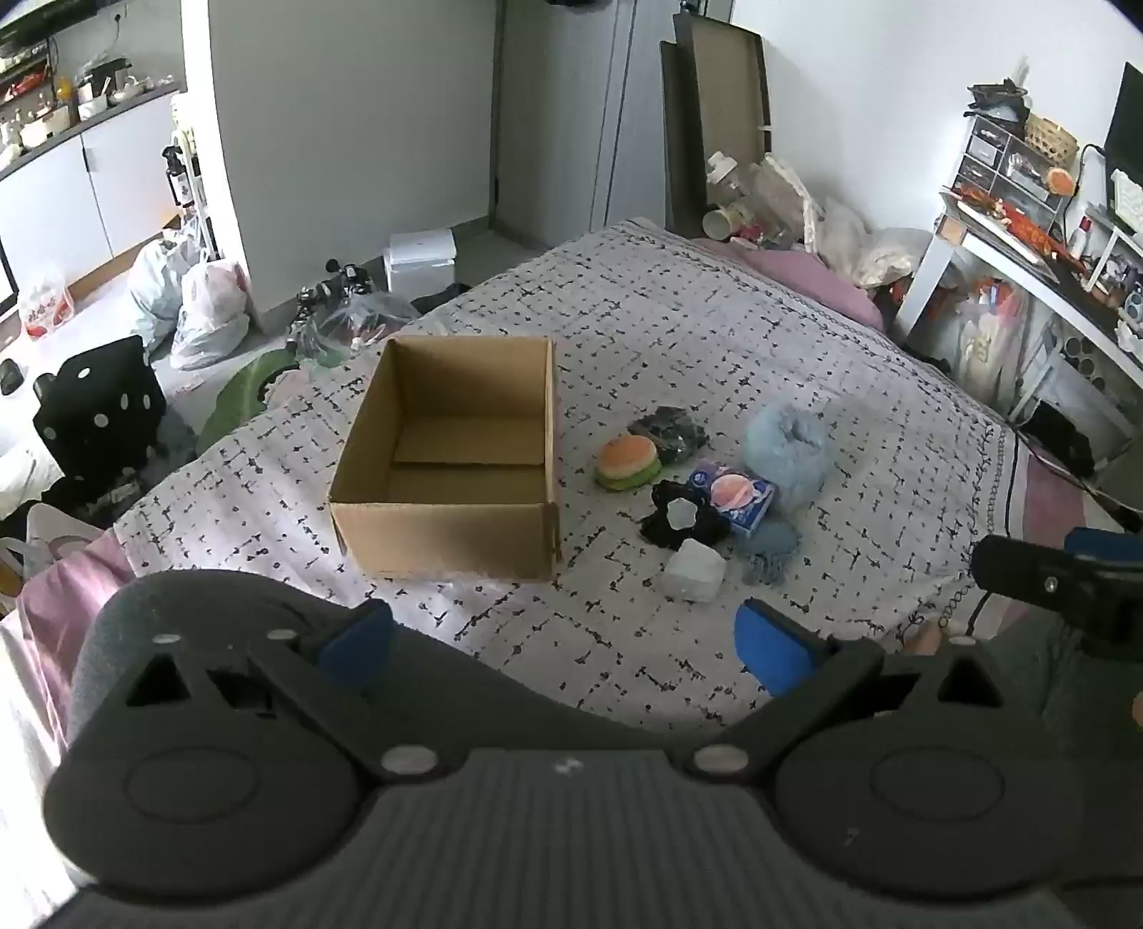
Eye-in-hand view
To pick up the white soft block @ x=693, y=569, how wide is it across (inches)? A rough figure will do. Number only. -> 2
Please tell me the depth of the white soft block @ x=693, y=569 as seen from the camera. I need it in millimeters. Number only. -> 384
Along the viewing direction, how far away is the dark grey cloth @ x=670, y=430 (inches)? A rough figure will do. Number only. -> 19
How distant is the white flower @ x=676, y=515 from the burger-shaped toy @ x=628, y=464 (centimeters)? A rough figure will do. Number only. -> 6
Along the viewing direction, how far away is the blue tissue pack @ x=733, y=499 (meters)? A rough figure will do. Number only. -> 0.42
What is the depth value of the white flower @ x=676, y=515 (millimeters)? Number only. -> 417
